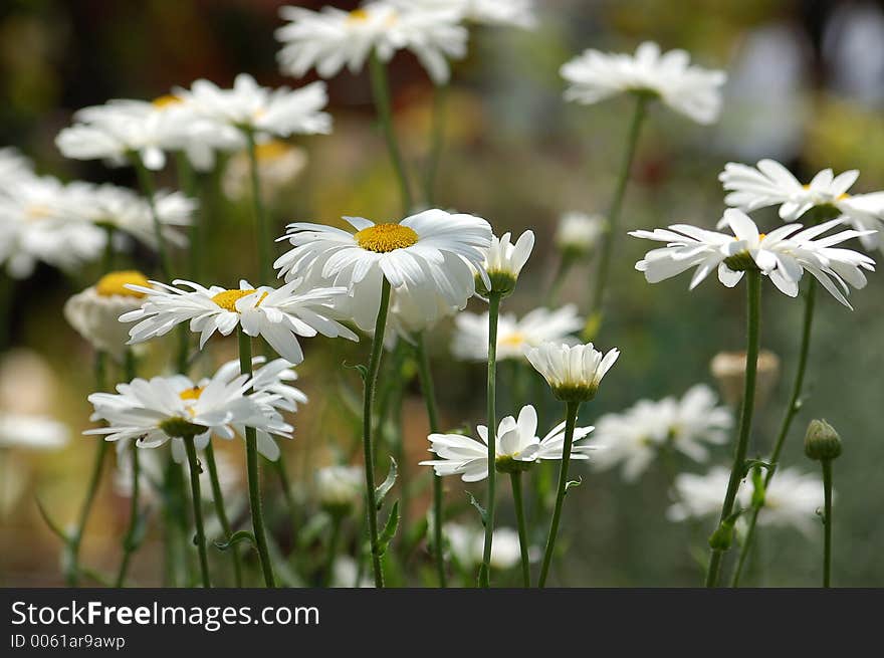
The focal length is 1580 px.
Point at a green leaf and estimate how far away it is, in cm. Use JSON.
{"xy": [386, 484], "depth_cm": 48.0}
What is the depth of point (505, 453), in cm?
49.4
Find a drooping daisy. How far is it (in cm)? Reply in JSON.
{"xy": [758, 254], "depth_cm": 46.9}
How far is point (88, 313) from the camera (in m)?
0.62
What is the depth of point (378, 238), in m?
0.48
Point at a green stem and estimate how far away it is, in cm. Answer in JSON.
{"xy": [745, 414], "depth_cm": 48.4}
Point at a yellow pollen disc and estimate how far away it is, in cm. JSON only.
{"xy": [386, 237], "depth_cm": 47.8}
